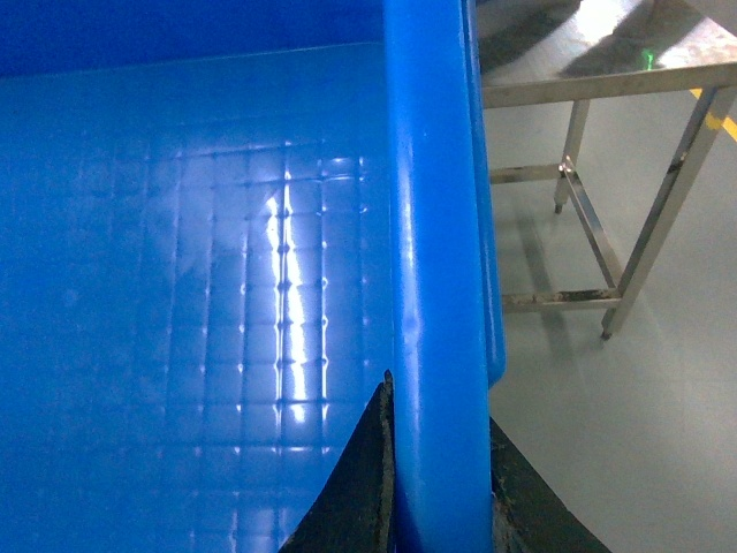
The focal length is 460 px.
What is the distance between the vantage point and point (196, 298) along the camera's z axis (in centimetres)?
25.5

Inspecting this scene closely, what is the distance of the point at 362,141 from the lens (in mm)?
261

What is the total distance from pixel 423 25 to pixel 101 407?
250mm

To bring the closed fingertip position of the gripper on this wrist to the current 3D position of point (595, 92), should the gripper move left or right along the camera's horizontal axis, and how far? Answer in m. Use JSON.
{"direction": "right", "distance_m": 0.355}

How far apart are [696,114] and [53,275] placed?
3.165ft

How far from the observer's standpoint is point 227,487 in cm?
22.9

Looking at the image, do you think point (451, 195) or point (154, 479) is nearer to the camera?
point (451, 195)

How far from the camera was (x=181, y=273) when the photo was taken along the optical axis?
25.9cm

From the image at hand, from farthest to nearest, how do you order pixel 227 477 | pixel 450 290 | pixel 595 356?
pixel 595 356
pixel 227 477
pixel 450 290

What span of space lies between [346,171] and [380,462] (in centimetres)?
20.6

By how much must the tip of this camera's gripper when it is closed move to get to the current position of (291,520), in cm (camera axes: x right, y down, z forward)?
(-5.0, 8.9, 11.7)

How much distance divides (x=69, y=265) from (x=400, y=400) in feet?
0.871

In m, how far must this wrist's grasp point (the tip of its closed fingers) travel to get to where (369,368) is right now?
0.132

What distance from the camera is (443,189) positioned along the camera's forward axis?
84 mm

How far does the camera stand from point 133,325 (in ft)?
0.837

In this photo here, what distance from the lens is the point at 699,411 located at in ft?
3.743

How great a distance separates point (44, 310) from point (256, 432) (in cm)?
14.5

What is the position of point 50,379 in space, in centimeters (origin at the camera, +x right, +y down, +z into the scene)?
(-18.1, 5.2, 25.3)

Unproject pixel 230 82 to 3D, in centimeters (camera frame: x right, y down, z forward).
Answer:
(-8.9, -12.4, 27.8)

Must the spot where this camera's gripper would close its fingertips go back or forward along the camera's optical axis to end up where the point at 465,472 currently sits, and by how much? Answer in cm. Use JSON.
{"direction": "back", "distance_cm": 3.2}

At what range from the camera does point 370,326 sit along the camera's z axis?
0.237 metres

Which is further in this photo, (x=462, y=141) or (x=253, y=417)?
(x=253, y=417)

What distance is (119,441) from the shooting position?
0.241 metres

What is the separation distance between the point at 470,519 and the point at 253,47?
28.9 cm

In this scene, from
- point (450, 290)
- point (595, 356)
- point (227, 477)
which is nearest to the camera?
point (450, 290)

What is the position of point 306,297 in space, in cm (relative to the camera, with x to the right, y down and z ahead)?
(-3.8, 0.6, 24.6)

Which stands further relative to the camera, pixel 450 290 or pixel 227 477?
pixel 227 477
